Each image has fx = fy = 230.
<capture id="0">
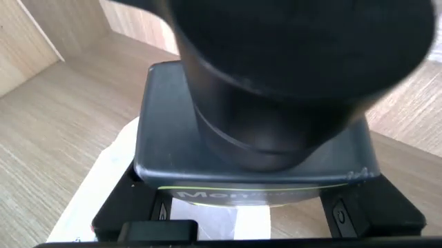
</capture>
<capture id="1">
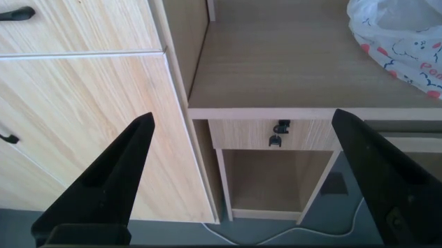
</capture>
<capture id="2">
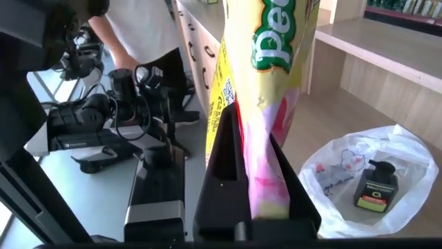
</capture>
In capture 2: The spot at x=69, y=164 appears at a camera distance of 2082 mm.
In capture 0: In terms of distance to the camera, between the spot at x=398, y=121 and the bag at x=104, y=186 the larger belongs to the spot at x=398, y=121.
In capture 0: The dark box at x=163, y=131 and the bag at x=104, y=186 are 266 mm apart.
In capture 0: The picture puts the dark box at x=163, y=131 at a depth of 72 mm.
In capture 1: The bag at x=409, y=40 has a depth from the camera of 381 mm.
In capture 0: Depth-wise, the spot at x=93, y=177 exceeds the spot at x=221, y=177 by 220 mm.
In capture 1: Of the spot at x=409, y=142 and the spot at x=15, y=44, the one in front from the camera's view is the spot at x=15, y=44.
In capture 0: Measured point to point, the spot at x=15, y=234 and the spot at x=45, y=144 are 140 mm apart.
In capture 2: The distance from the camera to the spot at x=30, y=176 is 246 mm.
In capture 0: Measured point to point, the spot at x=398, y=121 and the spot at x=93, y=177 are 446 mm apart.
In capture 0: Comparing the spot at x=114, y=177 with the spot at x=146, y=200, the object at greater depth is the spot at x=114, y=177.
